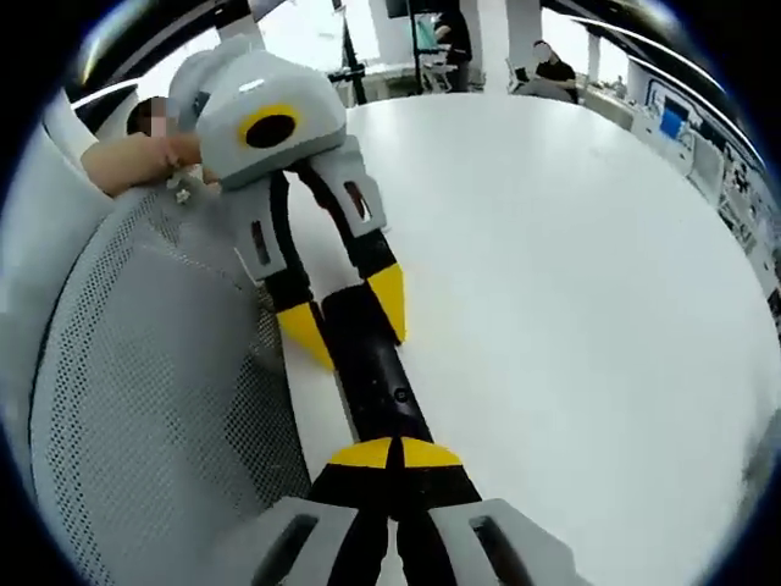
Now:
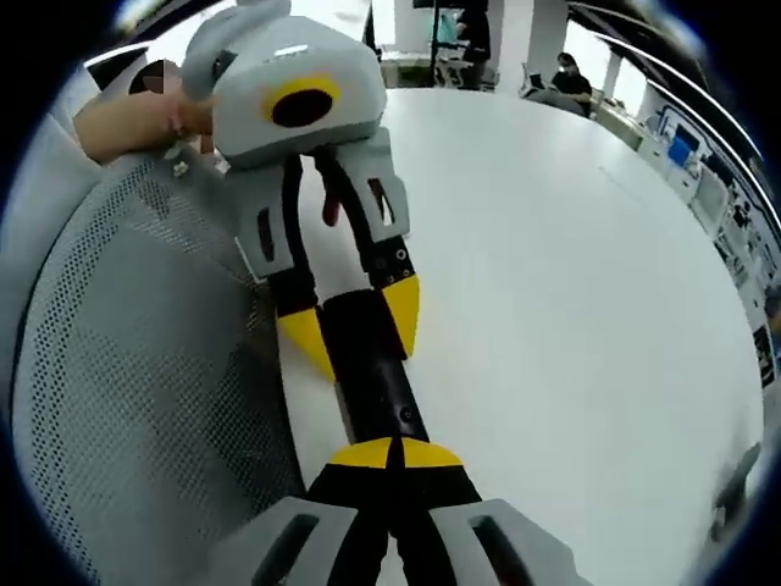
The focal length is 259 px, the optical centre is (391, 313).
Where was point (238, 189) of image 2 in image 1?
[232, 207]
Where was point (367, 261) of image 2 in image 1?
[354, 257]
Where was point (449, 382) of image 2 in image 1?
[446, 366]
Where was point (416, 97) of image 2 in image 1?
[405, 105]
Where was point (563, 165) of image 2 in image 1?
[553, 152]
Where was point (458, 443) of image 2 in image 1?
[459, 426]
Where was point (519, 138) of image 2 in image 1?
[507, 132]
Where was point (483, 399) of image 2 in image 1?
[483, 381]
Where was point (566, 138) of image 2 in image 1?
[556, 126]
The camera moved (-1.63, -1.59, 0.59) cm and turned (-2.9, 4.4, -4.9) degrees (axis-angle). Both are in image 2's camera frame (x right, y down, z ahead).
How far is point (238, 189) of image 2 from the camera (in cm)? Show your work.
In image 1: (232, 207)
Lens distortion: too large to triangulate
Depth ≈ 10.6 cm
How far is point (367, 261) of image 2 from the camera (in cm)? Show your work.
In image 1: (354, 257)
Lens distortion: small
Corrected for the turn = (354, 257) rotated by (2.9, -4.4, 4.9) degrees = (339, 238)
Shift in x = 339 - 367 = -28 px
Pixels from centre = 339 - 391 = -52 px
Depth = (focal length * move right - pixels from centre * move ahead) / shift = (259 * (-1.63) - (-52) * 0.59) / (-28) = (-422.17 - (-30.68)) / (-28) = -391.49 / (-28) = 14.0 cm
